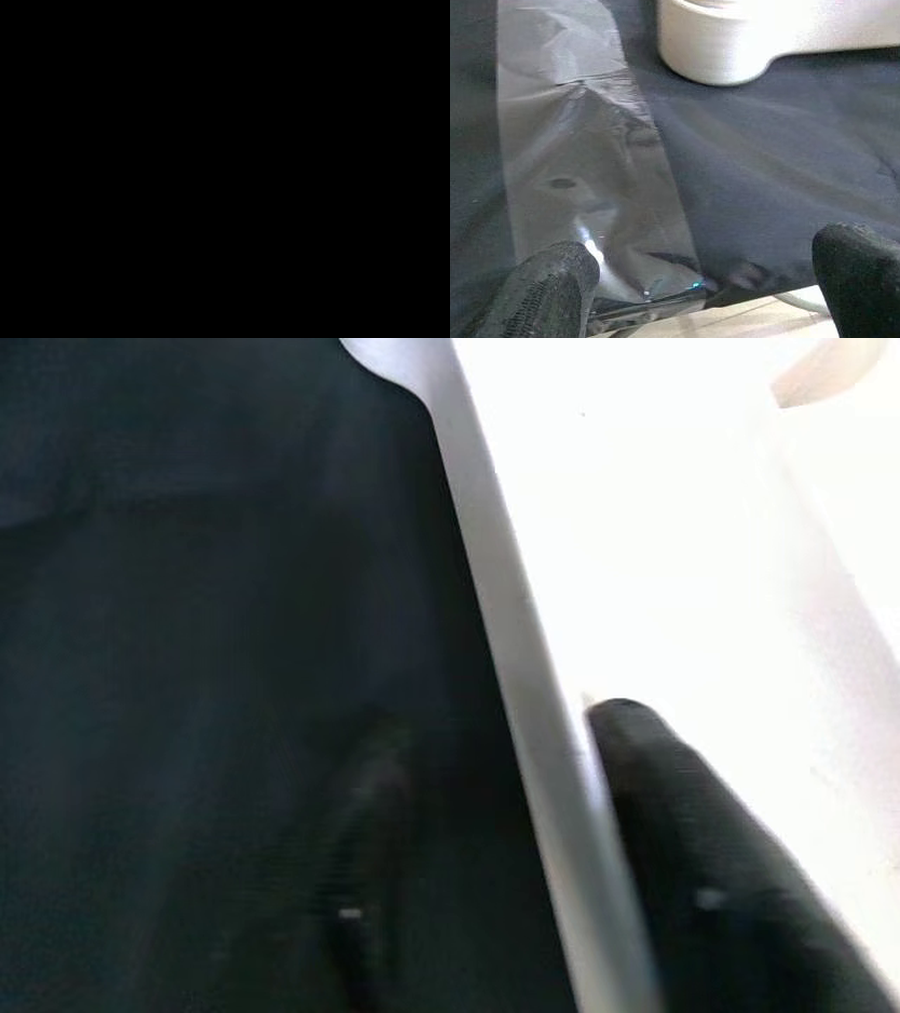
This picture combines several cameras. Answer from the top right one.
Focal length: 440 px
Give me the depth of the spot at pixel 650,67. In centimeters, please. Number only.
21.9
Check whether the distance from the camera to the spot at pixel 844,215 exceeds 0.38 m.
no
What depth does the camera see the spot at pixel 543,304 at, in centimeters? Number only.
7.0
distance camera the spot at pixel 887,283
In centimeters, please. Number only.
7.1
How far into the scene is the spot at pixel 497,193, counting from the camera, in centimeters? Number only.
16.1
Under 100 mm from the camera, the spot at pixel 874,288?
yes
